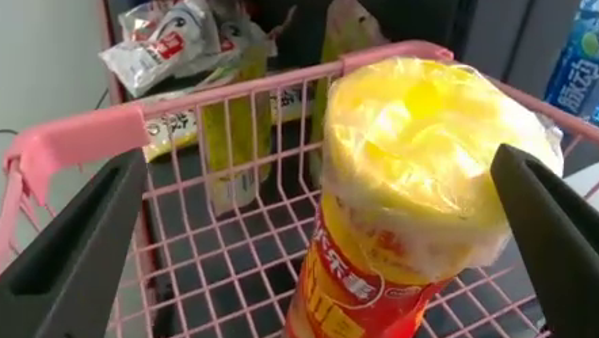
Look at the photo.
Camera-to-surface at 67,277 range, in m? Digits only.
0.08
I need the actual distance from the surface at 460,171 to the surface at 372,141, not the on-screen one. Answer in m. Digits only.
0.03
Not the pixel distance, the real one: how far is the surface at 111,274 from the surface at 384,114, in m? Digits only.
0.09
